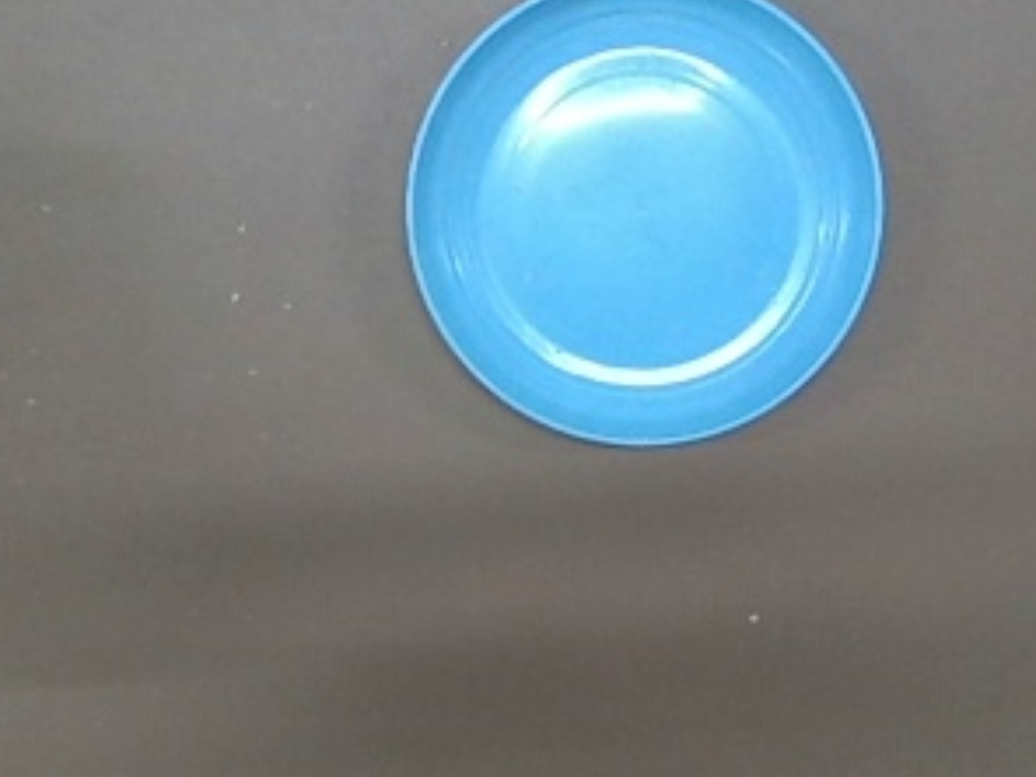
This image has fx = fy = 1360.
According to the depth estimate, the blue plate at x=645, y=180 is 58.2 centimetres from the camera.
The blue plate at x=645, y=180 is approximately 19.9 centimetres in width.
